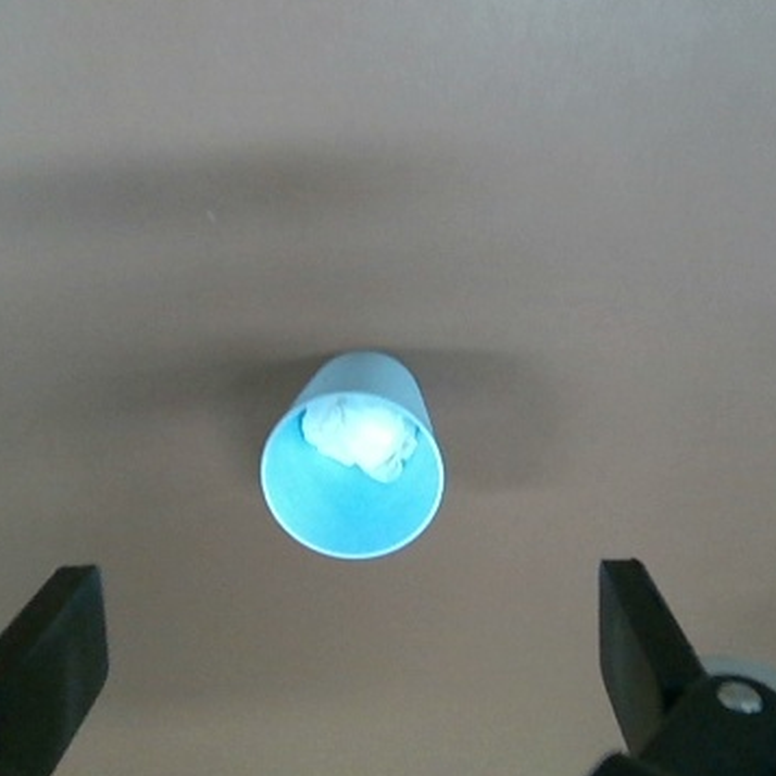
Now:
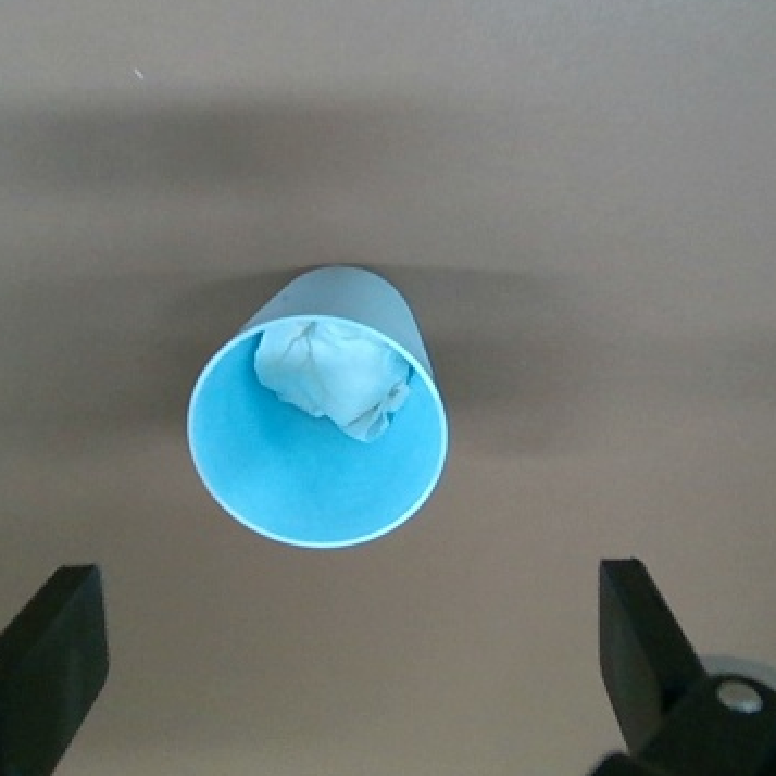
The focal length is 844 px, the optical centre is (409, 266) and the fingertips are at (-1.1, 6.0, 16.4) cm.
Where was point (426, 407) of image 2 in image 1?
[429, 456]
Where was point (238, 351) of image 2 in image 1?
[291, 419]
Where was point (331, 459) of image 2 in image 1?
[359, 495]
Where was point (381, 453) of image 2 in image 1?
[396, 490]
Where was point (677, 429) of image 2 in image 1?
[630, 462]
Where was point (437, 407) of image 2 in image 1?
[437, 457]
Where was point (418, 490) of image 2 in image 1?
[422, 517]
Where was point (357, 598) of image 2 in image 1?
[377, 599]
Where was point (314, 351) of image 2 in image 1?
[346, 416]
